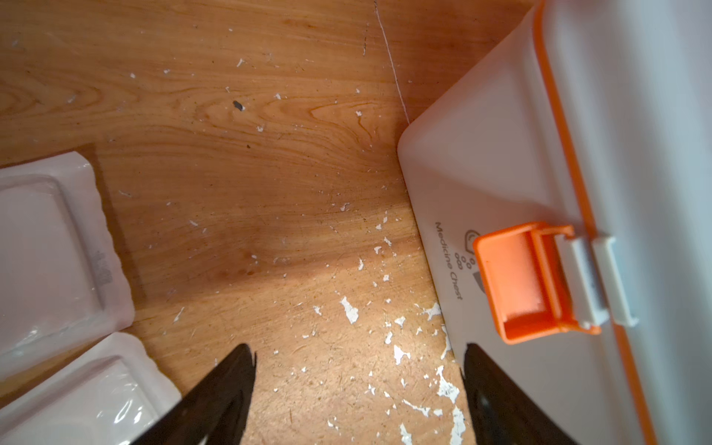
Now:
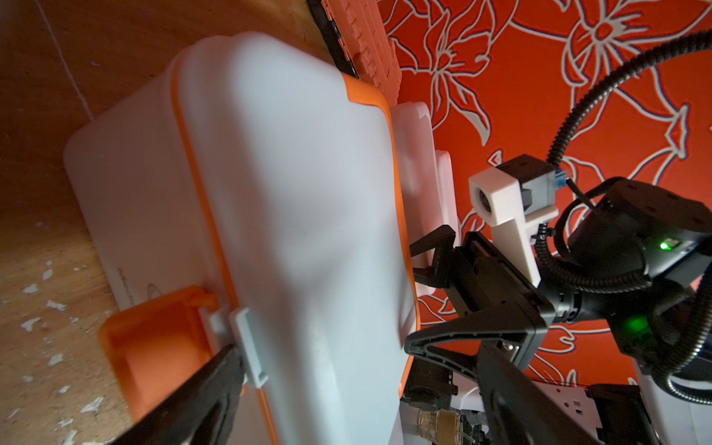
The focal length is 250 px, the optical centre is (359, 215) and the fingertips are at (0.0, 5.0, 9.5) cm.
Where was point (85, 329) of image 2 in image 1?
[399, 263]
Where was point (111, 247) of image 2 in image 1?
[427, 204]
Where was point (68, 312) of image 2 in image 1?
[392, 248]
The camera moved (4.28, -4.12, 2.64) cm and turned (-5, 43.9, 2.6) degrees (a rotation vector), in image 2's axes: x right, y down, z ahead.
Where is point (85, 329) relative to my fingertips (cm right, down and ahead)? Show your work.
Same point in image 1: (399, 263)
Lens distortion: small
With the camera's turn undone = (399, 263) rotated by (5, -43.9, -2.6) degrees = (188, 250)
Parallax in x = 188 - 85 = 103 px
Pixels from centre = 188 - 359 = -171 px
Depth = (focal length * move right - pixels from centre * move ahead) / parallax = (250 * 4.28 - (-171) * 2.64) / 103 = (1070 - (-451.44)) / 103 = 1521.44 / 103 = 14.8 cm
Right of the camera ~ -16.3 cm
Down from the camera ~ 6.3 cm
Offset = (right, down, depth) - fingertips = (-16.3, 6.3, 14.8) - (0.0, 5.0, 9.5) = (-16.3, 1.3, 5.3) cm
Is that point where the fingertips would close? no
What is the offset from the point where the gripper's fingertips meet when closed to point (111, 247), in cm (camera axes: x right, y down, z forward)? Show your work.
Same point in image 1: (427, 204)
Lens distortion: small
With the camera's turn undone = (427, 204) rotated by (5, -43.9, -2.6) degrees = (221, 180)
Parallax in x = 221 - 111 = 110 px
Pixels from centre = 221 - 359 = -138 px
Depth = (focal length * move right - pixels from centre * move ahead) / parallax = (250 * 4.28 - (-138) * 2.64) / 110 = (1070 - (-364.32)) / 110 = 1434.32 / 110 = 13.0 cm
Right of the camera = (x - centre x) * depth / focal length = (111 - 359) * 13.0 / 250 = -12.9 cm
Down from the camera = (y - centre y) * depth / focal length = (247 - 215) * 13.0 / 250 = 1.7 cm
Offset = (right, down, depth) - fingertips = (-12.9, 1.7, 13.0) - (0.0, 5.0, 9.5) = (-12.9, -3.3, 3.5) cm
Is that point where the fingertips would close? no
